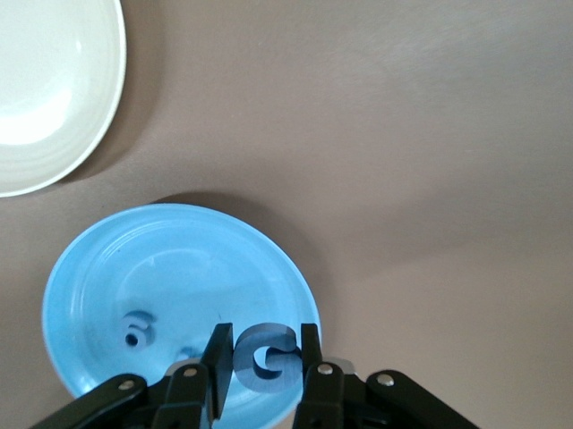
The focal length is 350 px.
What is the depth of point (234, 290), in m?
0.260
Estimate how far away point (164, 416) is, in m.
0.088
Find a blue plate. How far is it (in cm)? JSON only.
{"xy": [185, 268], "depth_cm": 25.6}
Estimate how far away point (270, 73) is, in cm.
22.6
